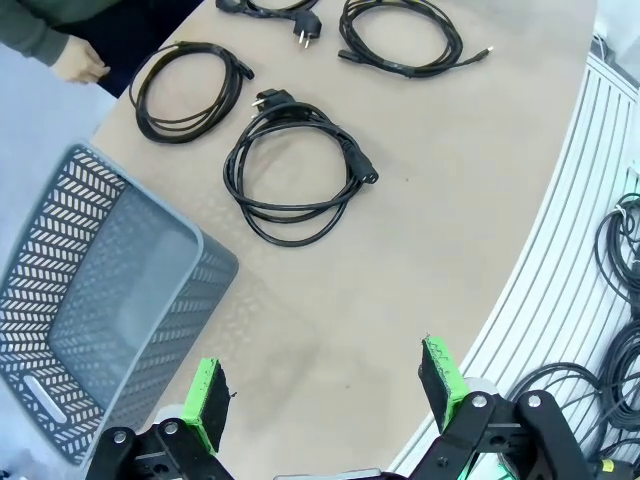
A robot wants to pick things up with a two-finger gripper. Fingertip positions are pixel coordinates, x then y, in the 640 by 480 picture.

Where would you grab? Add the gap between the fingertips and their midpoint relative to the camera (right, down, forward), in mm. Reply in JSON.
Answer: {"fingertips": [[302, 143], [332, 116]], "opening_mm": 51, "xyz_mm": [5, -142, 421]}

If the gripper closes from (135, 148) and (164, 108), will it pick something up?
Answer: Yes

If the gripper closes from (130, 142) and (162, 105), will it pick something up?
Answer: Yes

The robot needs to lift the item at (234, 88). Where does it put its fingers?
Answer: [[132, 127], [155, 108]]

